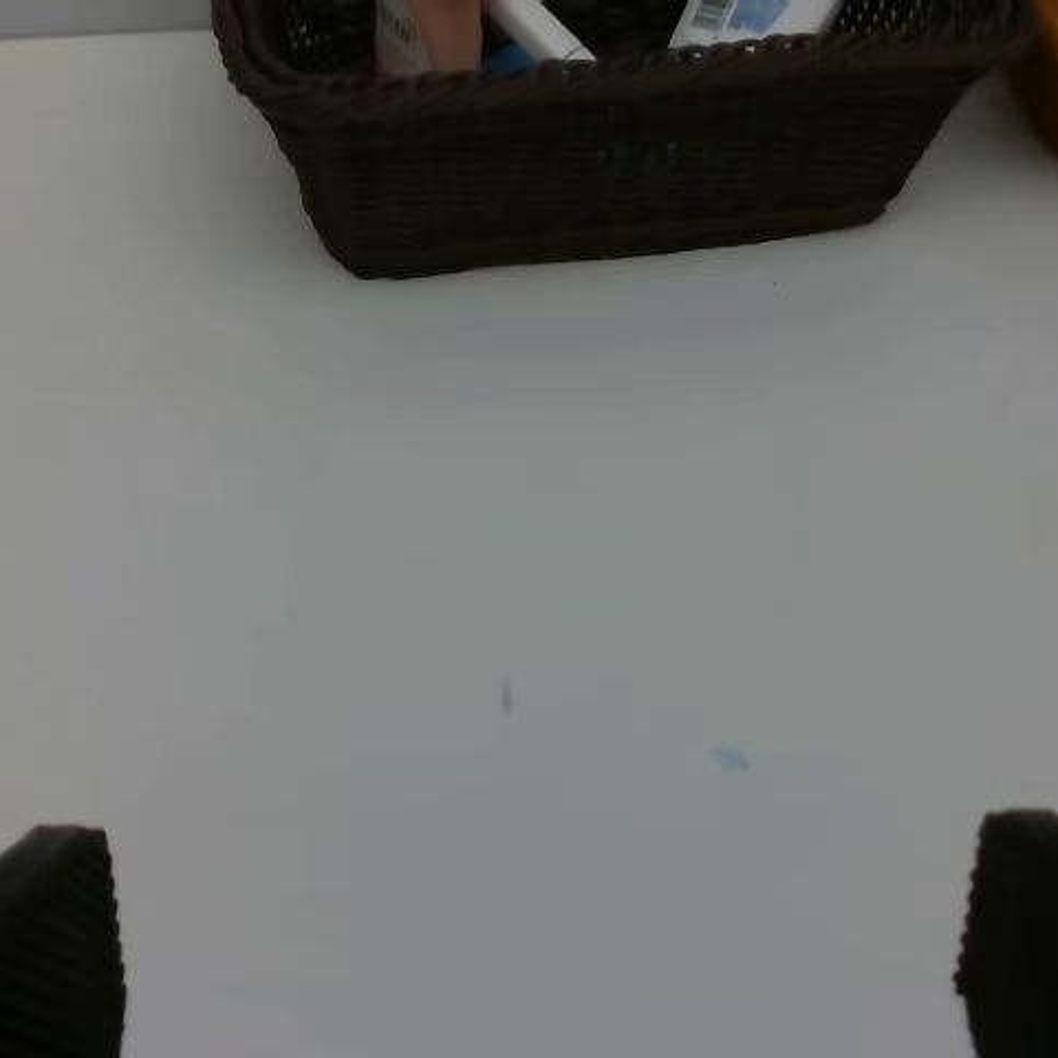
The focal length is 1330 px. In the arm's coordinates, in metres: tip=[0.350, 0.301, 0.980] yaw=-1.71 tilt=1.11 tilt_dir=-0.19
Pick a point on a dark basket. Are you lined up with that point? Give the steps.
Dark basket: pixel (651, 148)
Going straight down, the gripper lands: below the picture
Offset right in the picture ≈ 0.065 m
Offset up in the picture ≈ 0.343 m
Picture right, in the arm's axes = (cos(yaw), sin(yaw)) = (cos(-1.71), sin(-1.71)) = (-0.139, -0.990)
Picture up, in the arm's axes = (-sin(yaw), cos(yaw)) = (0.990, -0.139)
Move = offset right * picture right + offset up * picture up = 0.065 * (-0.139, -0.990) + 0.343 * (0.990, -0.139) = (0.331, -0.112) m
Goal = tip + move = (0.350, 0.301) + (0.331, -0.112) = (0.681, 0.189) m
Distance to move = sqrt(0.331^2 + (-0.112)^2) = 0.349 m
Lined up (within 0.02 m)? 0.349 >= 0.02, so no
